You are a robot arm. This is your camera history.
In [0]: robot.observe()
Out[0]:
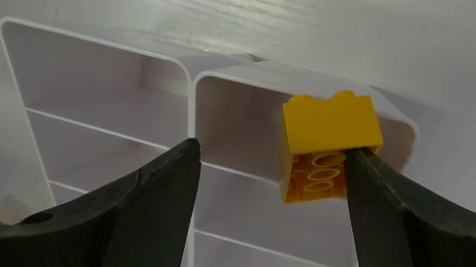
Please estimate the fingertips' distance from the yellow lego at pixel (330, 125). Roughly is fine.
3 centimetres
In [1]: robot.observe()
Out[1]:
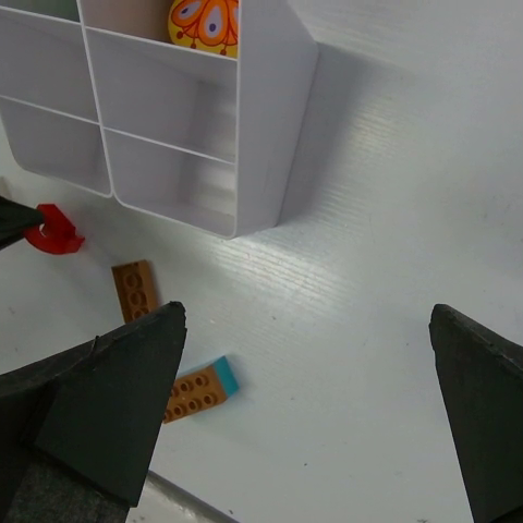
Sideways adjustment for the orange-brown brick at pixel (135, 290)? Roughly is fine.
16 centimetres left
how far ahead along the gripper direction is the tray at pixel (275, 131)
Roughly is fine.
15 centimetres
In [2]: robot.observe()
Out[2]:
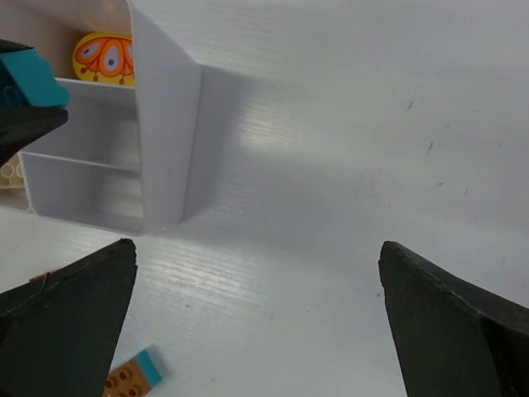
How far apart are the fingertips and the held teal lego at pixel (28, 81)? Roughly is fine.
14 centimetres
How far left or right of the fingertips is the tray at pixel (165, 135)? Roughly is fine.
7 centimetres left
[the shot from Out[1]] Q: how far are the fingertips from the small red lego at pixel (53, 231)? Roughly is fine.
34 centimetres
